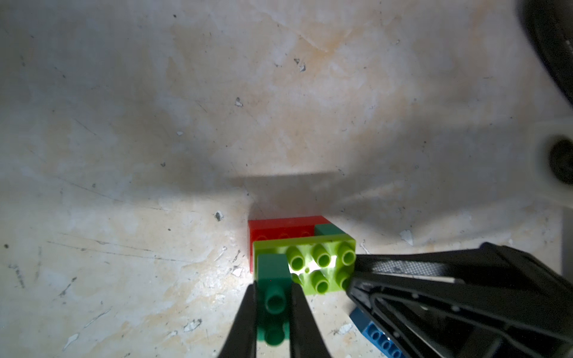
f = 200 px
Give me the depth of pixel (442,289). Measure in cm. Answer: Maybe 10.0cm.
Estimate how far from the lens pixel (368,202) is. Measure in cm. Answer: I'd estimate 17.9cm.
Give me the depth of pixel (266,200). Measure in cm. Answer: It's about 15.9cm away.
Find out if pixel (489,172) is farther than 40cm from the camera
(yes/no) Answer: no
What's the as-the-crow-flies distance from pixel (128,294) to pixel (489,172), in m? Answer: It comes to 0.343m.
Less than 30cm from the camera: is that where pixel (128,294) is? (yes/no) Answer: yes
